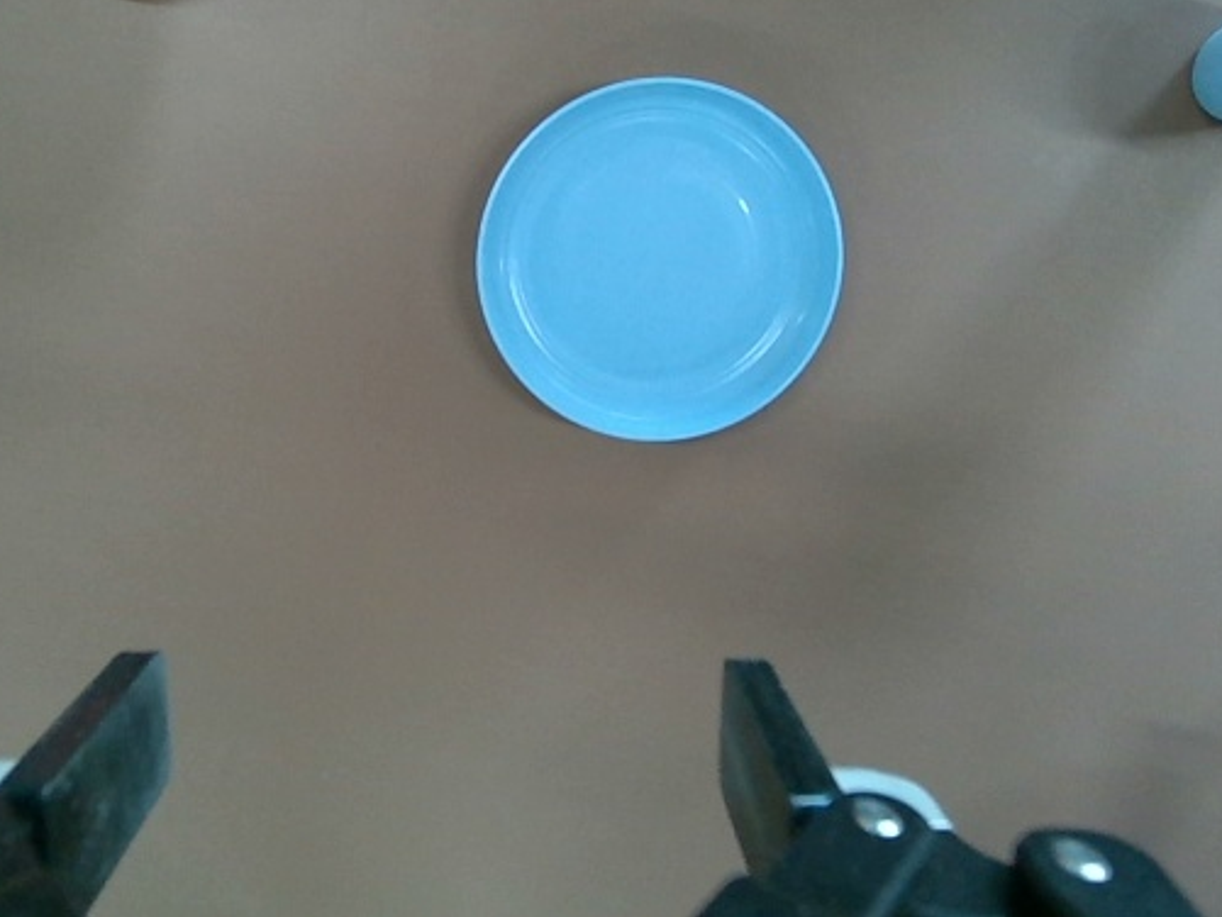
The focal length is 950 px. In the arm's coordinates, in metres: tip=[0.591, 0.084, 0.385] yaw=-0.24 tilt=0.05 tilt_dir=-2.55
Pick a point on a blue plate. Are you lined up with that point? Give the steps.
Blue plate: pixel (657, 262)
Going straight down, the gripper lands at: (511, 343)
Gap right in the picture ≈ 0.083 m
Gap up in the picture ≈ 0.044 m
Picture right, in the arm's axes = (cos(yaw), sin(yaw)) = (cos(-0.24), sin(-0.24)) = (0.971, -0.238)
Picture up, in the arm's axes = (-sin(yaw), cos(yaw)) = (0.238, 0.971)
Move = gap right · picture right + gap up · picture up = 0.083 · (0.971, -0.238) + 0.044 · (0.238, 0.971) = (0.091, 0.023) m
Goal = tip + move = (0.591, 0.084) + (0.091, 0.023) = (0.682, 0.107) m
Distance to move = √(0.091² + 0.023²) = 0.094 m
Lined up (within 0.02 m)? 0.094 ≥ 0.02, so no
